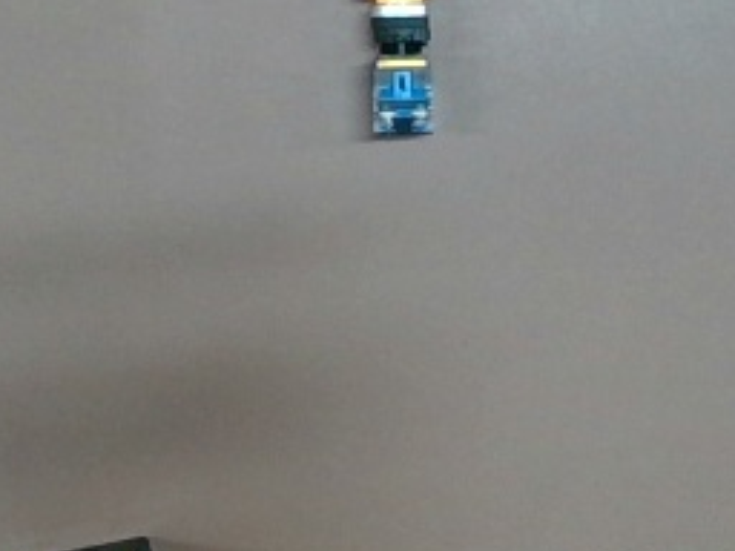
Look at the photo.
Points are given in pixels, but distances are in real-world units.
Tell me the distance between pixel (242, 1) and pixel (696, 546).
383 mm.

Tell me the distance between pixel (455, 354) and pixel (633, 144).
146 mm.

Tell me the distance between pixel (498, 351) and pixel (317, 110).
161 mm.

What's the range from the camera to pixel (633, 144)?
584 mm.

